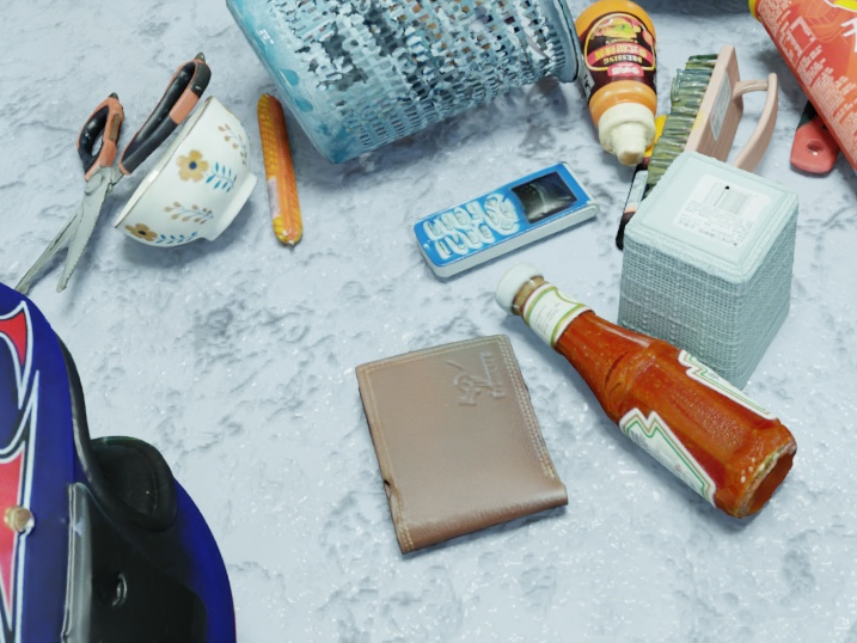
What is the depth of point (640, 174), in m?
0.78
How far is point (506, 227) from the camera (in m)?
0.75
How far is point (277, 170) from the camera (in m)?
0.81
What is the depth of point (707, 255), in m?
0.62
